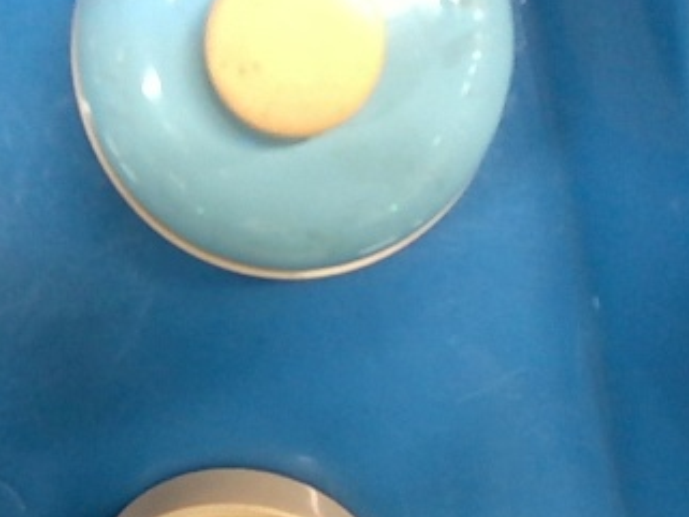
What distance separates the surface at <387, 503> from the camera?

About 0.150 m

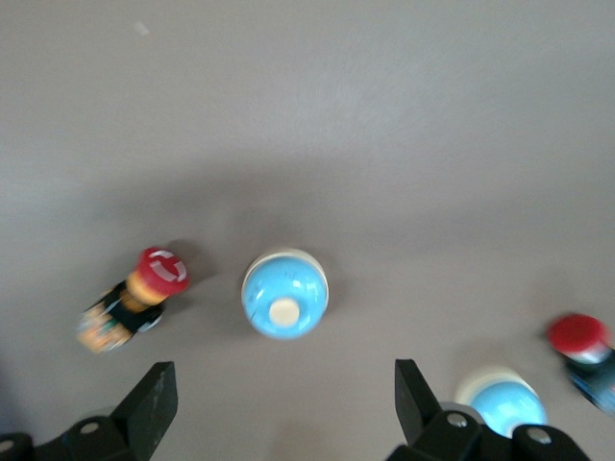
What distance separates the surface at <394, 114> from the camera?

About 0.260 m

